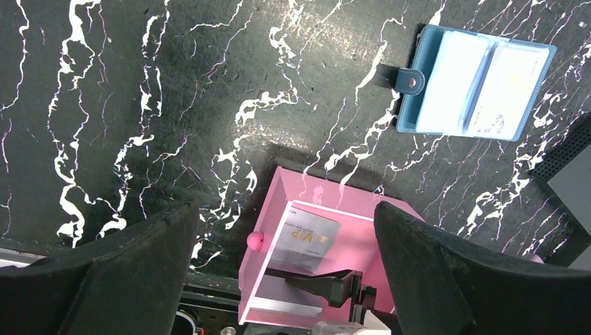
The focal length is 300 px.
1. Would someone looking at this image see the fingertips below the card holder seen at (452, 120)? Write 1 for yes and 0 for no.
1
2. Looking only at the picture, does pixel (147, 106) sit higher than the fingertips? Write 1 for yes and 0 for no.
1
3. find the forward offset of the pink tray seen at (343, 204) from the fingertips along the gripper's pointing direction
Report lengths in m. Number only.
0.079
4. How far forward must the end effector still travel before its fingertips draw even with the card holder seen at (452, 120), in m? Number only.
0.161
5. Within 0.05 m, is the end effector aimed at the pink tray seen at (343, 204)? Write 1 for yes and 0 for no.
0
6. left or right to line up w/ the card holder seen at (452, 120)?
right
